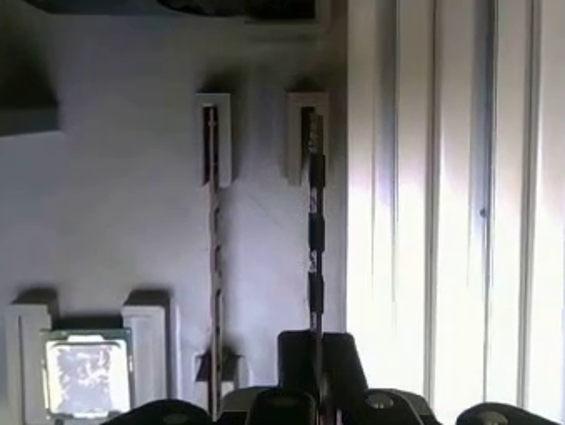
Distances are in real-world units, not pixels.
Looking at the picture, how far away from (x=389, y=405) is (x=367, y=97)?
161mm

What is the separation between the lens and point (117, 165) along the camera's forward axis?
0.262m

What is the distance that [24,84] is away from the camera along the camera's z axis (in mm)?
256

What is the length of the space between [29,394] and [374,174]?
165 millimetres

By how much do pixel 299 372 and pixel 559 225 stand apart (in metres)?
0.171

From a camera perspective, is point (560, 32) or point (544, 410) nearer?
point (560, 32)

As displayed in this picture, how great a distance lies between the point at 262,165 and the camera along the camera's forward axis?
0.857 feet

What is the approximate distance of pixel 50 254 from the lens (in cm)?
26.9

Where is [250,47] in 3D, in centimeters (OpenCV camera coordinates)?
(-1.2, -6.5, 25.4)

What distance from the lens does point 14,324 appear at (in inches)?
10.40

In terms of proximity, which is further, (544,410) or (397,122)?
(544,410)

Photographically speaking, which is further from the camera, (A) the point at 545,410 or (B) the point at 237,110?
(A) the point at 545,410

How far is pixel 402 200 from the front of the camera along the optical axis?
0.268 m

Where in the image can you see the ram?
(317, 224)

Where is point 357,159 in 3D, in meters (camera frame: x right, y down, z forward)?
(0.030, -0.022, 0.264)

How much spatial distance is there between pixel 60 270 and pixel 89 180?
0.129 ft

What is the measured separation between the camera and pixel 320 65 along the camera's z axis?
0.256 m

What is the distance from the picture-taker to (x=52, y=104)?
257mm
